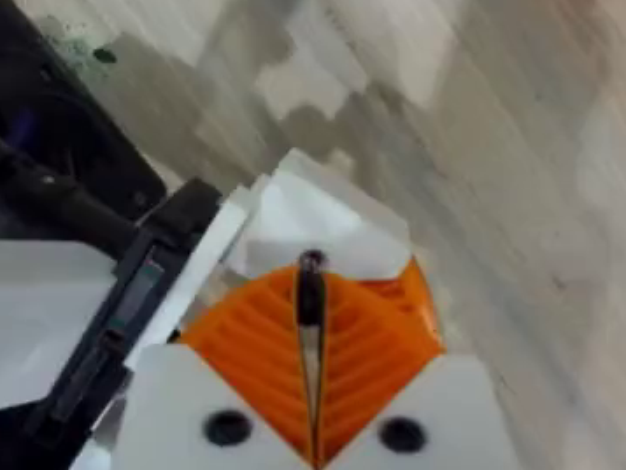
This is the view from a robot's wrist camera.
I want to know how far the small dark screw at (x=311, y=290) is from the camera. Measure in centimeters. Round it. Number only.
17
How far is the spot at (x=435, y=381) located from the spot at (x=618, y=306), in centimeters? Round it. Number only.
29
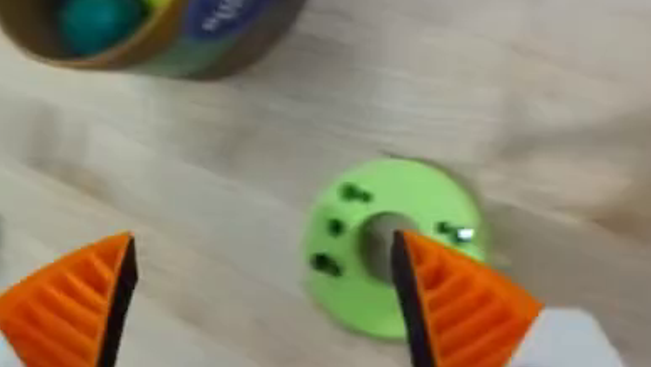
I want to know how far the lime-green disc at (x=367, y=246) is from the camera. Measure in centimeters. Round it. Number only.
32
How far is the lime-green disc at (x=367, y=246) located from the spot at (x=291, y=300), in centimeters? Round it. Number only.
5
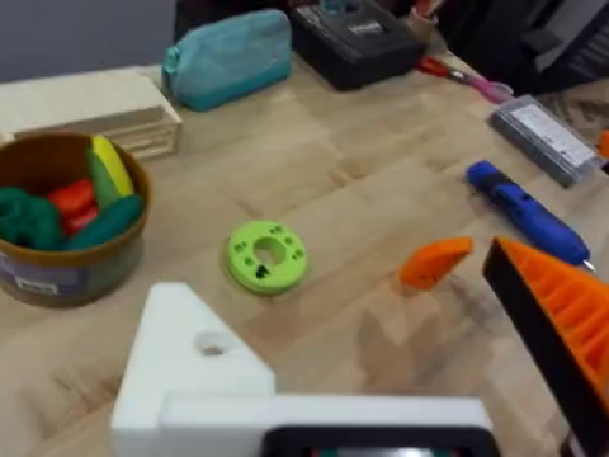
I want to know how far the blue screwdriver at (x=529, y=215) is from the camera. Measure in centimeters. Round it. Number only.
68
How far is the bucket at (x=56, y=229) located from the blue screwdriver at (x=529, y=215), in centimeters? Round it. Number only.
61
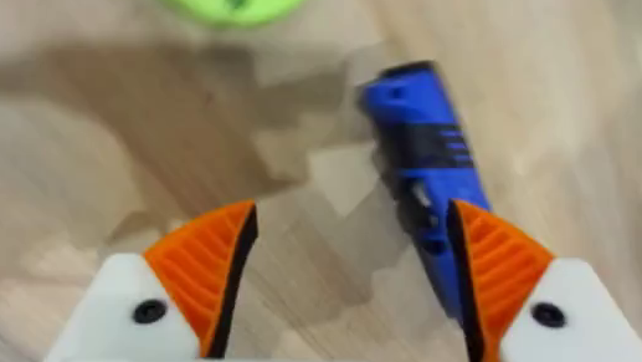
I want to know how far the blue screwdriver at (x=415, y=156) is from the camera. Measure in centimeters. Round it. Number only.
23
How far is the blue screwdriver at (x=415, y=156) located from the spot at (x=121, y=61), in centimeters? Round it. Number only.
14
